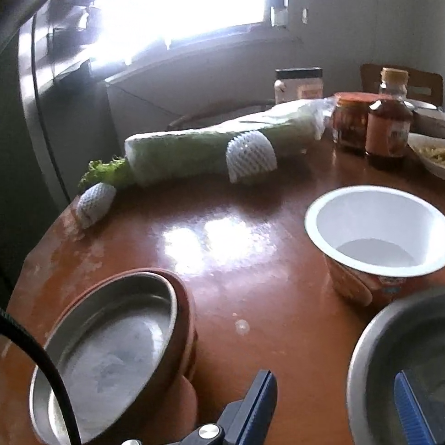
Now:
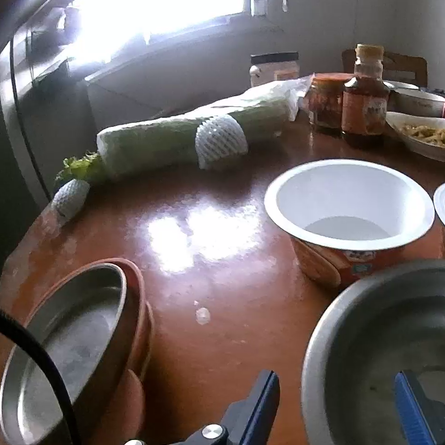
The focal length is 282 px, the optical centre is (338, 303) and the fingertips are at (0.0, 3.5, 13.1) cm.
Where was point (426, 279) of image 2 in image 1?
out of view
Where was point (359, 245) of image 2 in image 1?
[392, 272]
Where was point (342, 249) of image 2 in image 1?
[377, 275]
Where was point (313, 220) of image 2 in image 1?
[344, 242]
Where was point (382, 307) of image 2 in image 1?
[411, 326]
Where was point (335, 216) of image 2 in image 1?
[364, 238]
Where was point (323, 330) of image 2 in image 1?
[363, 347]
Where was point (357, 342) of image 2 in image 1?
[390, 357]
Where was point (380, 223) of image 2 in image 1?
[405, 247]
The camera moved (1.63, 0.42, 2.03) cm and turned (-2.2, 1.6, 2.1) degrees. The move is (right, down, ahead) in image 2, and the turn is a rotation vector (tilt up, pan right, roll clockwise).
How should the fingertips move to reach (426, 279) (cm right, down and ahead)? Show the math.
In image 1: out of view, so can't triangulate
Depth by eye ≈ 14.9 cm
Right of the camera ≈ 4.8 cm
Down from the camera ≈ -1.3 cm
From the fingertips = (right, down, depth) - fingertips = (4.8, -1.3, 14.9) - (0.0, 3.5, 13.1) = (4.8, -4.8, 1.8) cm
Between the fingers? no
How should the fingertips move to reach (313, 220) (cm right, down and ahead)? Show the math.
In image 1: (344, 242)
Lens distortion: small
Without the rotation = (344, 242) rotated by (2.2, -1.6, -2.1) degrees = (334, 231)
Parallax in x = 334 - 313 = 21 px
Pixels from centre = 334 - 338 = -4 px
Depth = (focal length · move right - pixels from centre · move ahead) / parallax = (282 · 1.63 - (-4) · 2.03) / 21 = (459.66 - (-8.12)) / 21 = 467.78 / 21 = 22.3 cm
Right of the camera ≈ -2.1 cm
Down from the camera ≈ -6.8 cm
From the fingertips = (right, down, depth) - fingertips = (-2.1, -6.8, 22.3) - (0.0, 3.5, 13.1) = (-2.1, -10.3, 9.2) cm
Between the fingers? no
